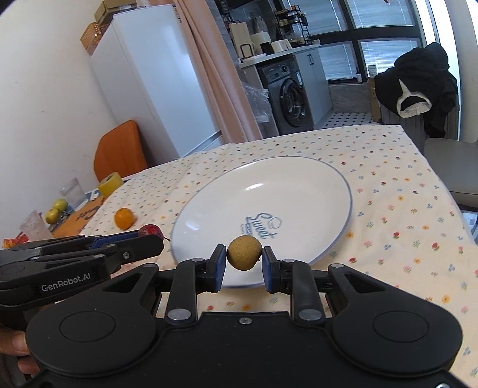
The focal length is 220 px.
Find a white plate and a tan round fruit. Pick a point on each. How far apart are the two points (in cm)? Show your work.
White plate: at (292, 202), depth ≈ 26.9 cm
Tan round fruit: at (244, 249), depth ≈ 13.5 cm
Gap across the image ≈ 6.4 cm
Depth gap = 26.9 - 13.5 = 13.4 cm
Distance = sqrt(gap across the image^2 + depth gap^2) = sqrt(6.4^2 + 13.4^2) = 14.8 cm
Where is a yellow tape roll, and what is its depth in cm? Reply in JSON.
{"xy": [113, 181], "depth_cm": 56.2}
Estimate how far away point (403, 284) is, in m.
0.141
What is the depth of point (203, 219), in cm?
28.6
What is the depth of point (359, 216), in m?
0.220
